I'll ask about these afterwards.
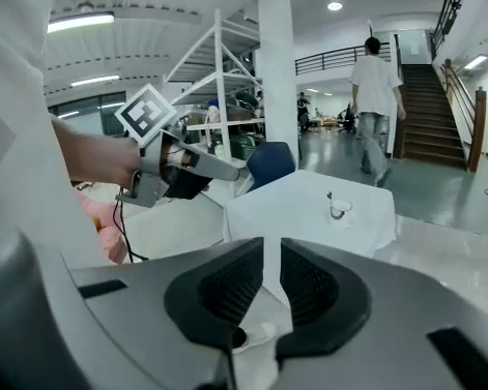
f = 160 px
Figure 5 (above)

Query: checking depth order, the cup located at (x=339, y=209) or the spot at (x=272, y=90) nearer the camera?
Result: cup located at (x=339, y=209)
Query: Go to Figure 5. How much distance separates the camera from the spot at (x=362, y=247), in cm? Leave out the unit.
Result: 42.7
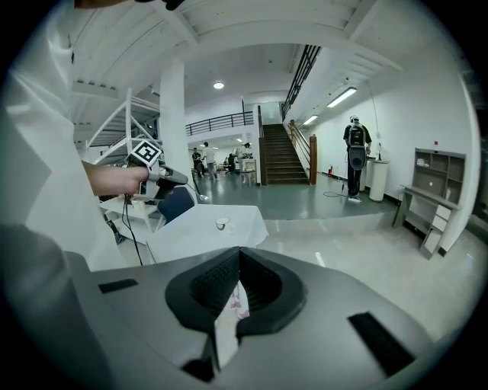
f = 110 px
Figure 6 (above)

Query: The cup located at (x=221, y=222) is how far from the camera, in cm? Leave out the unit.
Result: 60.7
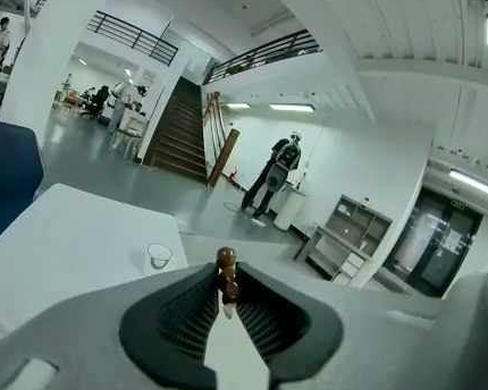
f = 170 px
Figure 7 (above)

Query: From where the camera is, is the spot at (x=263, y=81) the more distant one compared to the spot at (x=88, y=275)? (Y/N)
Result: Y
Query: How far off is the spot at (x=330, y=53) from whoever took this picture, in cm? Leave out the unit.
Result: 156.8
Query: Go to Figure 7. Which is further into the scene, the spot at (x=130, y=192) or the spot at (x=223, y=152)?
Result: spot at (x=223, y=152)
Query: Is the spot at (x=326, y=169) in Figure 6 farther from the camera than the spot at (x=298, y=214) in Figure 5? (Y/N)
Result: Y
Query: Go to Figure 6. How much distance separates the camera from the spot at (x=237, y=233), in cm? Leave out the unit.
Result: 67.5
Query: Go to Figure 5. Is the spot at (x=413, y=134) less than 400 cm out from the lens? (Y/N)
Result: Y
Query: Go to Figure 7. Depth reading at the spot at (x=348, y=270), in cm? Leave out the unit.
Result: 216.0
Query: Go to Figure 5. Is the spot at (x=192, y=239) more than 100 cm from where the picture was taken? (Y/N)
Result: Y
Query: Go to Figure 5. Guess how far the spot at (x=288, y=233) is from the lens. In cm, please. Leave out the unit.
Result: 58.4
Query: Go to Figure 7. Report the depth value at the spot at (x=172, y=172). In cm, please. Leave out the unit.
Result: 315.7
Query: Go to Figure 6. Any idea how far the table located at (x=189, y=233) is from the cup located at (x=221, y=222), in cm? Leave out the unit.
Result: 27.7
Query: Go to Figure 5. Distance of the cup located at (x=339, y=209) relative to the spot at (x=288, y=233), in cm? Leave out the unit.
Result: 21.3
